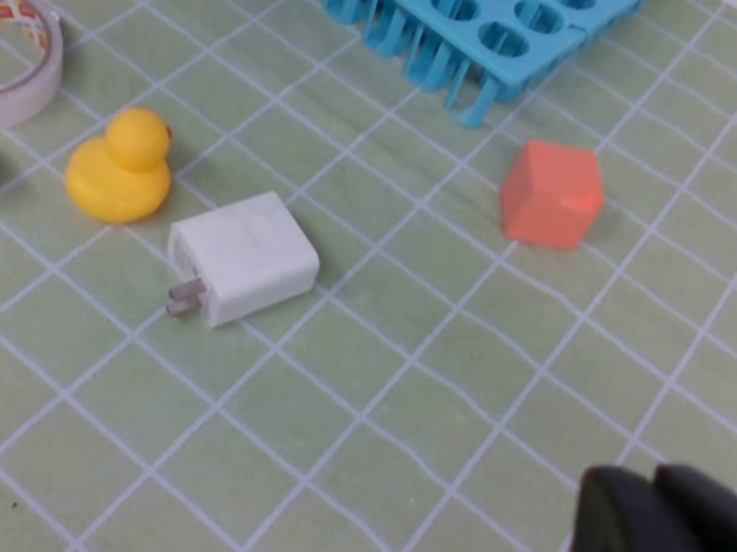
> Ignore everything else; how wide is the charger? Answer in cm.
5.7cm
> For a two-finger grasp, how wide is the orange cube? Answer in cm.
5.0cm
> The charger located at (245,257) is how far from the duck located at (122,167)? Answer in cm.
7.3cm
